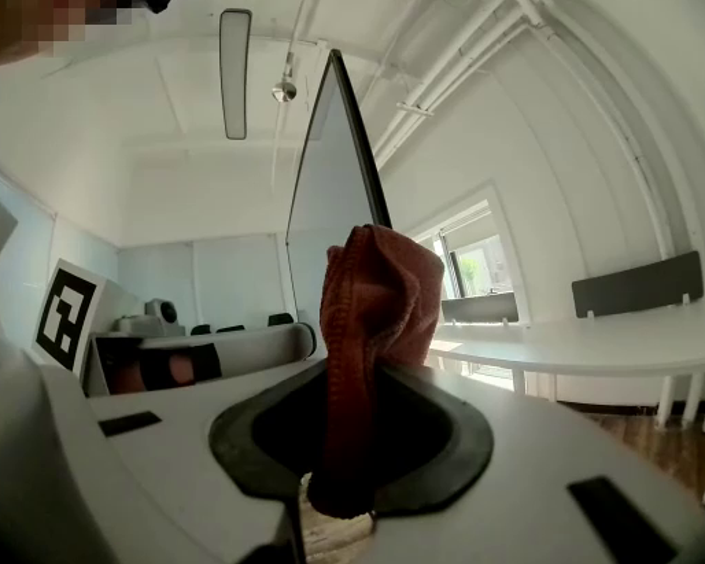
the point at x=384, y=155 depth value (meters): 2.20
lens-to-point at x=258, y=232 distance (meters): 2.82
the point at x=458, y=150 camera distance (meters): 1.56
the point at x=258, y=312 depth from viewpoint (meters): 2.74
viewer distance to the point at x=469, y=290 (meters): 2.06
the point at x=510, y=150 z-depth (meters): 1.15
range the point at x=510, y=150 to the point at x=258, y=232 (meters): 3.11
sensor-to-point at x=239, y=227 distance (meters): 2.72
